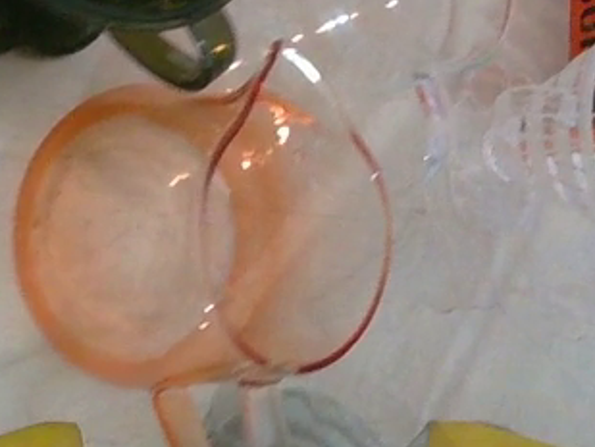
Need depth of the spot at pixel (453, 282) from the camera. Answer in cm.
Estimated at 40.1 cm.
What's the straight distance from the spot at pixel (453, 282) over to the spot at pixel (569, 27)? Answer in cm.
roughly 20.8 cm
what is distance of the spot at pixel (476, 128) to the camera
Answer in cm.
About 41.9 cm.
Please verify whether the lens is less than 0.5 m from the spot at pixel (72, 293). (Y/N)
Y.
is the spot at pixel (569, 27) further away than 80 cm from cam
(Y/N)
N.
